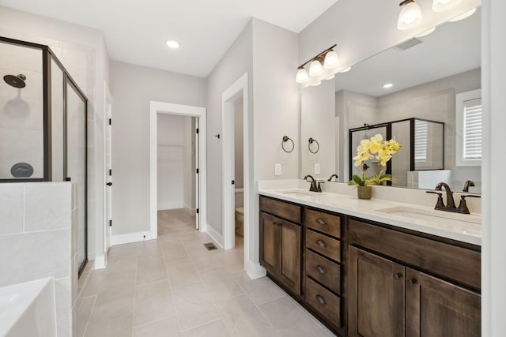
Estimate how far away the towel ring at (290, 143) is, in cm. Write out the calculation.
Opposite edges: (287, 136), (287, 153)
Actual span ≈ 19.2 cm
Apparent span = 153 - 136 = 17 px
Focal length ≈ 210 px
Depth = focal length * actual span / apparent span = 210 * 19.2 / 17 = 237.2 cm
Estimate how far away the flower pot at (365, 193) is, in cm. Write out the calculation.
Opposite edges: (357, 192), (372, 192)
Actual span ≈ 12.0 cm
Apparent span = 372 - 357 = 15 px
Depth = focal length * actual span / apparent span = 210 * 12.0 / 15 = 168.0 cm
